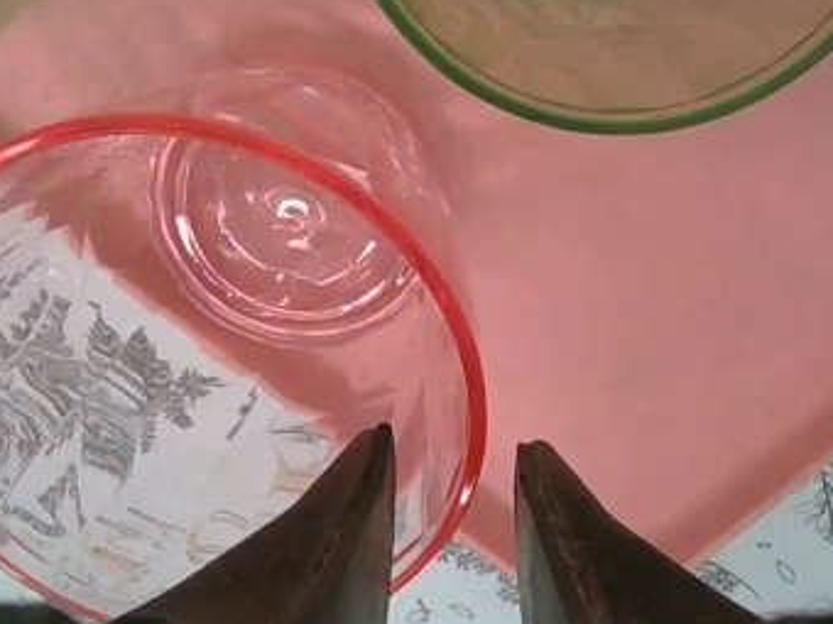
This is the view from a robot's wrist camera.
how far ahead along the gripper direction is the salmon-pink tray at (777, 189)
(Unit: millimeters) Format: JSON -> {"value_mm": 77}
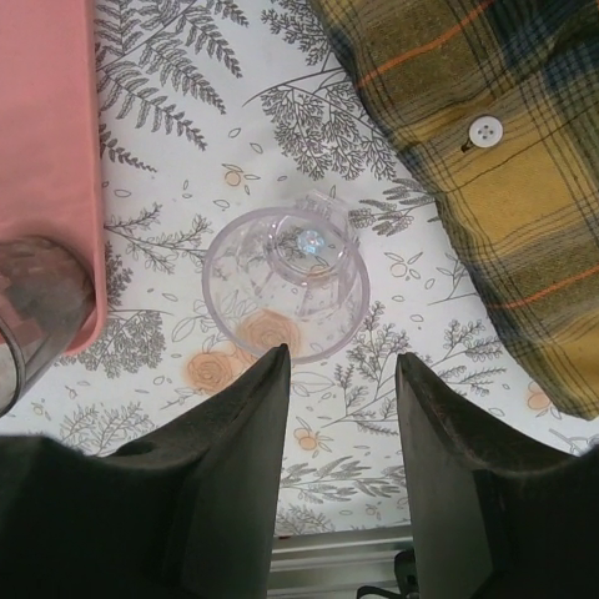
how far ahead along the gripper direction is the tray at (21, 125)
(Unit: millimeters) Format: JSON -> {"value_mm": 132}
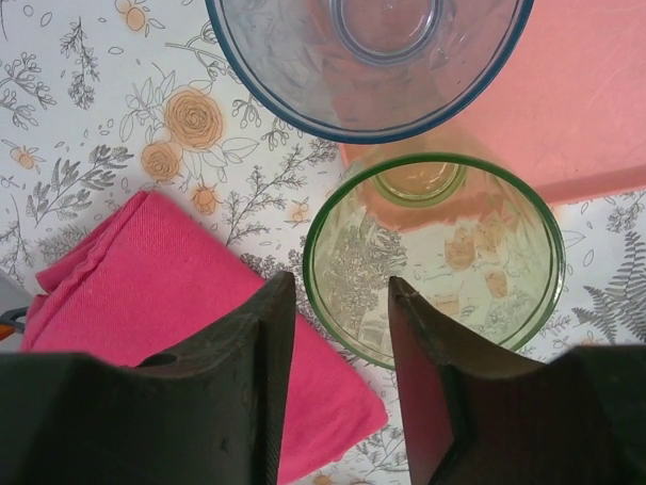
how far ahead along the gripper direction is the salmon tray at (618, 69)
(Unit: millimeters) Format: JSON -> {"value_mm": 131}
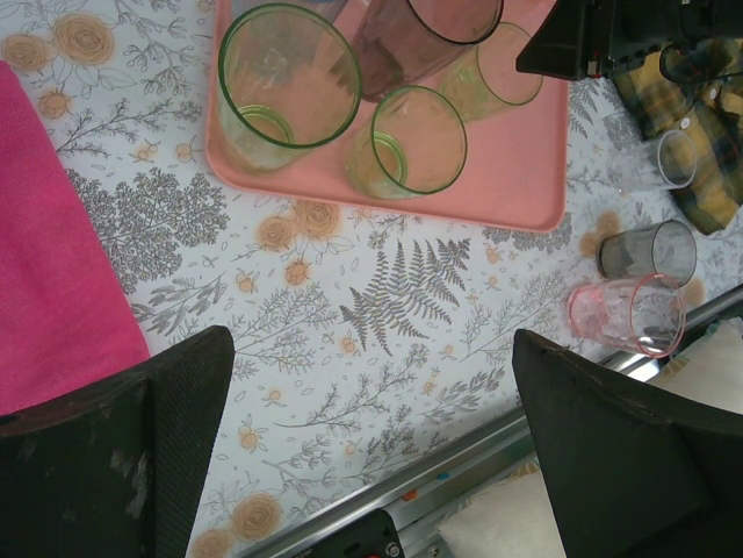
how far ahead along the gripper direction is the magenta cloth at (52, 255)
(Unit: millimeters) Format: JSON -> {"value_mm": 131}
